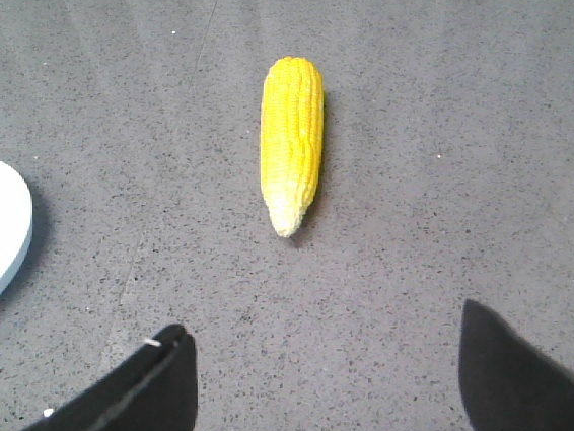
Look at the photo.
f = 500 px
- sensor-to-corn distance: 0.392m
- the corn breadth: 0.045m
